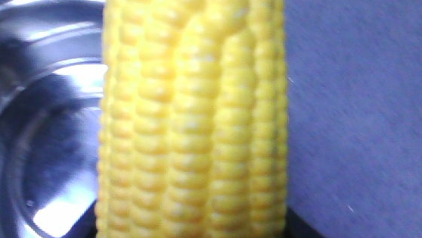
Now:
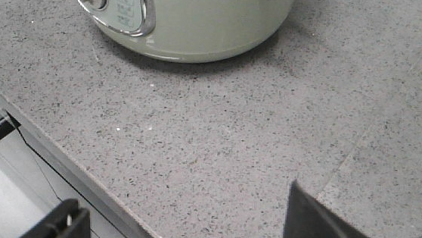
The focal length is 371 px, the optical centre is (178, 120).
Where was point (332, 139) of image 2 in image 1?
out of view
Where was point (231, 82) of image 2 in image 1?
out of view
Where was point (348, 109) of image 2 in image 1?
out of view
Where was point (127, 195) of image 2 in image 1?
out of view
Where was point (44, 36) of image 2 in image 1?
out of view
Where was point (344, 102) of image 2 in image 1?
out of view
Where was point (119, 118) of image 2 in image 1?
out of view
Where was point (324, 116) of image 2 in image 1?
out of view
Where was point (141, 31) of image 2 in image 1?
out of view
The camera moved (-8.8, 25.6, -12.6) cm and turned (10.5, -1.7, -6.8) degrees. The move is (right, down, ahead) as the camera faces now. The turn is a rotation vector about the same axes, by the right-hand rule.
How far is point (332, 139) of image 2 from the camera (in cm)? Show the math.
In image 1: out of view, so can't triangulate
Depth by eye: about 36.1 cm
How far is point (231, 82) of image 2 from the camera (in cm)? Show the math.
In image 1: out of view, so can't triangulate
Depth by eye: about 39.7 cm
